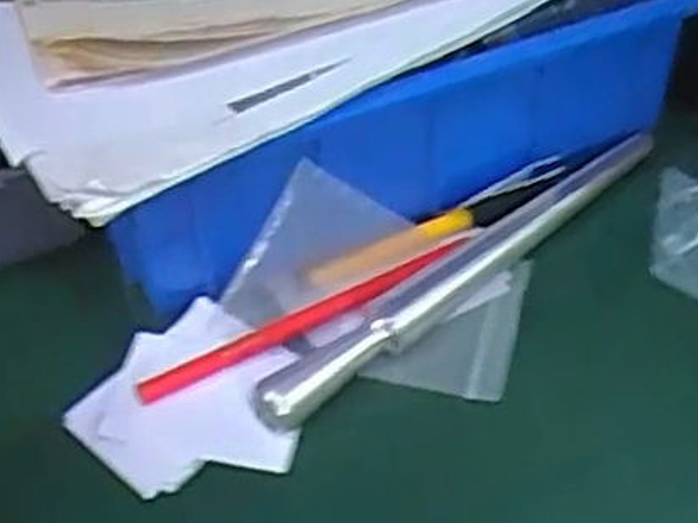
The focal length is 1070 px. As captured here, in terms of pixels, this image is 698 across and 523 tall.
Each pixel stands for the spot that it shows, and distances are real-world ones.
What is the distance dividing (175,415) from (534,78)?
8.27 inches

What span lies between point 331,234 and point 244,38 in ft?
0.298

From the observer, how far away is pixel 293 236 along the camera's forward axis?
448mm

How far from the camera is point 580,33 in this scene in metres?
0.460

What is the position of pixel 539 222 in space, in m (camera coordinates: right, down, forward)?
(0.085, -0.017, 0.473)

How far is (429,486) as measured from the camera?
0.396 m

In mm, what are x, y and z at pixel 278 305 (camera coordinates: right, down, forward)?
(-31, 19, 468)

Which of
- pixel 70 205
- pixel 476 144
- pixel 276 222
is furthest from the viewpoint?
pixel 476 144

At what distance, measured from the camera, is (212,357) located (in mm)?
435

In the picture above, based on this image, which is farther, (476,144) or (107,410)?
(476,144)

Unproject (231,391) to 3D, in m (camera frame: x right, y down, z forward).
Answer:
(-0.047, 0.052, 0.428)

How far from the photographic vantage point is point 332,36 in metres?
0.444

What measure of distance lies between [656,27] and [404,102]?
13.2cm

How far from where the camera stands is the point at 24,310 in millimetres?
513

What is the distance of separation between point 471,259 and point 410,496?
0.364 feet

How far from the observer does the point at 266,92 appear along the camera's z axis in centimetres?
42.8

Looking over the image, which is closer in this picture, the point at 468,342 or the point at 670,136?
the point at 468,342

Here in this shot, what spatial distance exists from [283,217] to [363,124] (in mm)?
50

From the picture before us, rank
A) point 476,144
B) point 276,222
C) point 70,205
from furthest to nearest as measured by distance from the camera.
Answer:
point 476,144, point 276,222, point 70,205

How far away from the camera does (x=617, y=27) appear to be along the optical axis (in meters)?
0.470

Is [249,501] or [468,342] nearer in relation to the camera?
[249,501]

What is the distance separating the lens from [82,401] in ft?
1.402

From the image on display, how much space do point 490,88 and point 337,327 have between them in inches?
4.75
